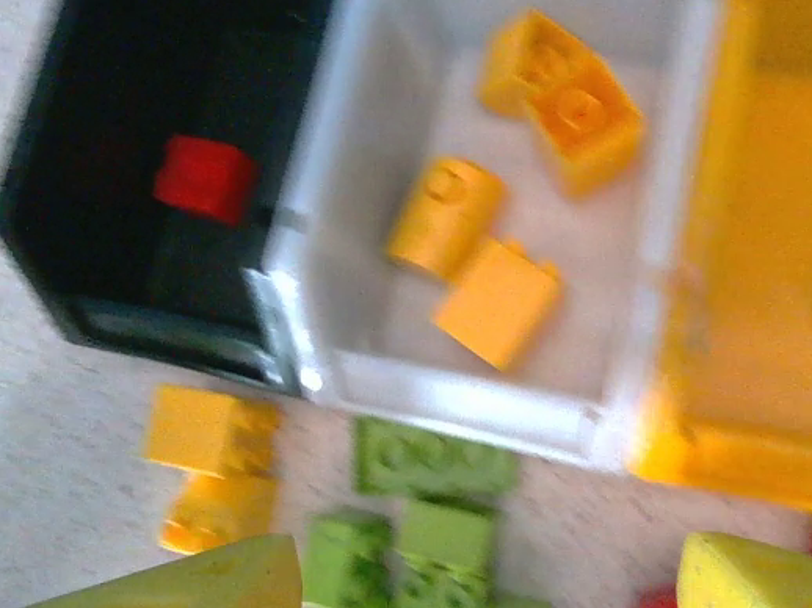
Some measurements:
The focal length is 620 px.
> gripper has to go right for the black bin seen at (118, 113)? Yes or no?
no
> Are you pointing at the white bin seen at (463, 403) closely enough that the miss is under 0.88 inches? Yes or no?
no
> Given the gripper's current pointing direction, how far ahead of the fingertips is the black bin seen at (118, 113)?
20.4 centimetres more.
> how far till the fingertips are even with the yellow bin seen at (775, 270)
15.3 centimetres in the pointing direction.
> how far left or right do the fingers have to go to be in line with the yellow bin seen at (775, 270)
Looks like 11.1 centimetres right.
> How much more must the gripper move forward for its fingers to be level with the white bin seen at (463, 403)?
Approximately 11.3 centimetres.
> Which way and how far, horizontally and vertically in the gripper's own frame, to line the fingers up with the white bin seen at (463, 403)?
Move the gripper 0.7 centimetres left and 4.2 centimetres down.
